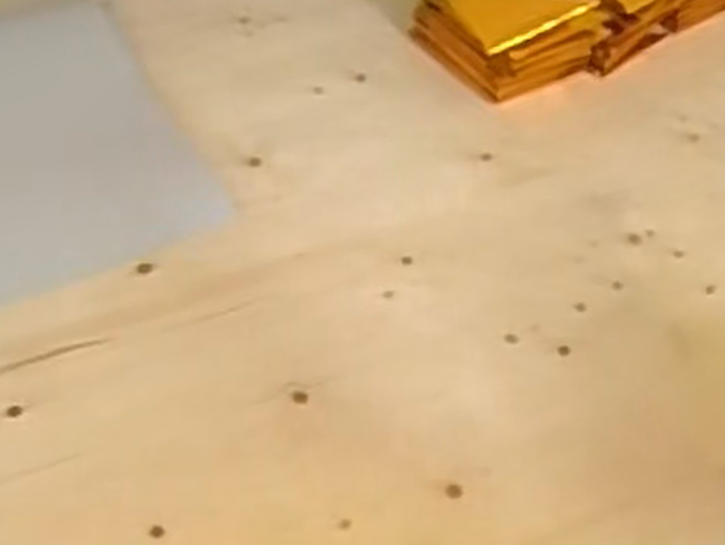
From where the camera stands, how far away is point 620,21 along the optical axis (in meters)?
0.742

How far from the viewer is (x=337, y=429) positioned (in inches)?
21.48

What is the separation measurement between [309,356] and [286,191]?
128mm

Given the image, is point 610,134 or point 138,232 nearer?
point 138,232

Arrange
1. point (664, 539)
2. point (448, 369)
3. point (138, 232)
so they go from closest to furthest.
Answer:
point (664, 539)
point (448, 369)
point (138, 232)

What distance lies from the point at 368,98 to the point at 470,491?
1.009ft

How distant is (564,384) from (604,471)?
0.180 ft

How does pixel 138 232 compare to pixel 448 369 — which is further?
pixel 138 232

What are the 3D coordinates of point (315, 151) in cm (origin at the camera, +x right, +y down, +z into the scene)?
(-2.8, -7.4, 69.5)

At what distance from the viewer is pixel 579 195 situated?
0.676 meters

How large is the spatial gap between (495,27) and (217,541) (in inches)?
14.69

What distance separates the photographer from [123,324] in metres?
0.591

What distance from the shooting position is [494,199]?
0.669 meters

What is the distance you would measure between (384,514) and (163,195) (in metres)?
0.248

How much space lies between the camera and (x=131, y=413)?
0.550 metres

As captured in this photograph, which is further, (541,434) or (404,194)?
(404,194)

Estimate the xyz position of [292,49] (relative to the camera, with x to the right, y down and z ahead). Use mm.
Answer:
(-47, -152, 776)

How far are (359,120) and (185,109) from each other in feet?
0.360

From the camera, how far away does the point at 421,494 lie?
1.712ft

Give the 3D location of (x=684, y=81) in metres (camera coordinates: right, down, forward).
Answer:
(0.223, -0.132, 0.766)

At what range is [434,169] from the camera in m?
0.688

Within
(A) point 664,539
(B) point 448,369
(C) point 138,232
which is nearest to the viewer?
(A) point 664,539

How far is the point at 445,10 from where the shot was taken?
2.433ft
